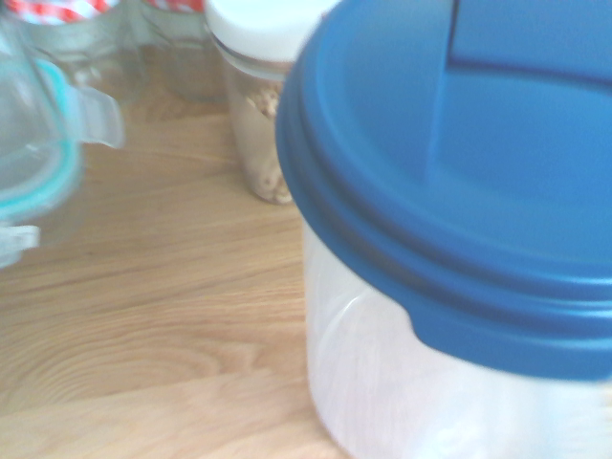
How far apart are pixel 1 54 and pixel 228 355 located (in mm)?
219

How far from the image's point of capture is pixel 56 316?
33.8cm

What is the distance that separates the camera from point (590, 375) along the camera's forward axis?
0.129 metres

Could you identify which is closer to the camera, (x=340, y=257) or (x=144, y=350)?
(x=340, y=257)

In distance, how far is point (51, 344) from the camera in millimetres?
328

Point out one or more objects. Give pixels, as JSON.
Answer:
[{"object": "blue lid", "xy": [458, 163]}]

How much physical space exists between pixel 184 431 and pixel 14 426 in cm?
8.8

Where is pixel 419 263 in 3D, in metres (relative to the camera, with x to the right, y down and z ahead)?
(0.025, 0.009, 0.131)

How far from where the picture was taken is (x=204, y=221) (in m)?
0.379

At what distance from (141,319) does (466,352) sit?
0.245 meters

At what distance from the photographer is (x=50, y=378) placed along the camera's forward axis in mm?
318

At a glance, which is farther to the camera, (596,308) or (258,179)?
(258,179)

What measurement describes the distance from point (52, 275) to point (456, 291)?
292 millimetres

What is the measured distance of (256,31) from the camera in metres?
0.271

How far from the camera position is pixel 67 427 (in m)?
0.303

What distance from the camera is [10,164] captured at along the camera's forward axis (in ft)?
1.065

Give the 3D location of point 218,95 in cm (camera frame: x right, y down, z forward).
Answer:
(-6.6, -9.7, 43.5)

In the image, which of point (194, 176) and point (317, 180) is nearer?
point (317, 180)
